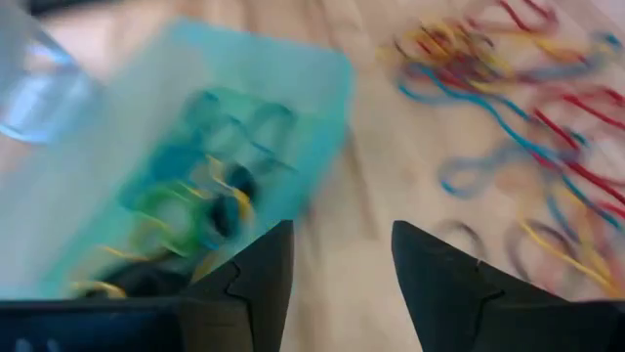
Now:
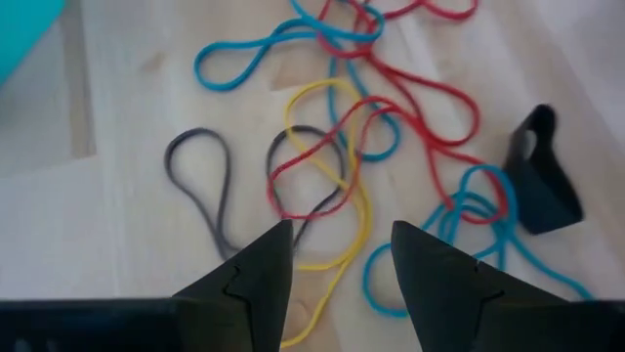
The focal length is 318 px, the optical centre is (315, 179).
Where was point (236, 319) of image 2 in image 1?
on the gripper
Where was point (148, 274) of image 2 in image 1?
hidden
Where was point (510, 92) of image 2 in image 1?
out of view
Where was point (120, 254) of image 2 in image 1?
hidden
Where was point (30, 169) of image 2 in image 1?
[339, 247]
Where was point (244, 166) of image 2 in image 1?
[491, 251]
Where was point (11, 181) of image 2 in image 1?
[328, 255]
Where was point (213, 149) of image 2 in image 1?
[464, 237]
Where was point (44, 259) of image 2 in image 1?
[358, 311]
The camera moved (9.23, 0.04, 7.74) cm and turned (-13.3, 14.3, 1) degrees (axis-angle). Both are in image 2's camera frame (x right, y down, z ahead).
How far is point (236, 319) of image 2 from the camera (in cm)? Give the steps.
In image 1: it moves with the camera, so can't triangulate
Depth by eye ≈ 5.1 cm
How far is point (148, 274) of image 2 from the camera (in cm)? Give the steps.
In image 1: hidden, so can't triangulate
Depth by eye ≈ 13.4 cm
